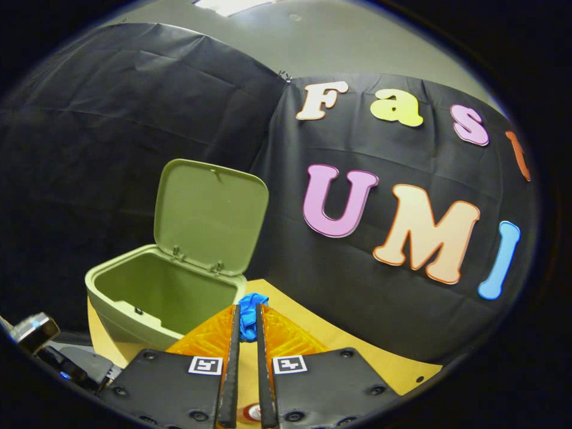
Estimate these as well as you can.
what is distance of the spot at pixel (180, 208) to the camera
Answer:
25.5cm
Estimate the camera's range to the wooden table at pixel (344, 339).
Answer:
53.5cm
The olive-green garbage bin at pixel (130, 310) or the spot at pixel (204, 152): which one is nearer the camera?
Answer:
the olive-green garbage bin at pixel (130, 310)
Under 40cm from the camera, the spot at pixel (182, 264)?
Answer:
yes
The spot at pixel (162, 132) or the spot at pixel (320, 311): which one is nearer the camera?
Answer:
the spot at pixel (162, 132)
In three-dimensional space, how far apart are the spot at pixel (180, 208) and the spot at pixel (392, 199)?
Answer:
63.4cm
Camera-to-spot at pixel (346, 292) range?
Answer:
64.5cm
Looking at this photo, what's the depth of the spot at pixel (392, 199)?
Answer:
60.6cm
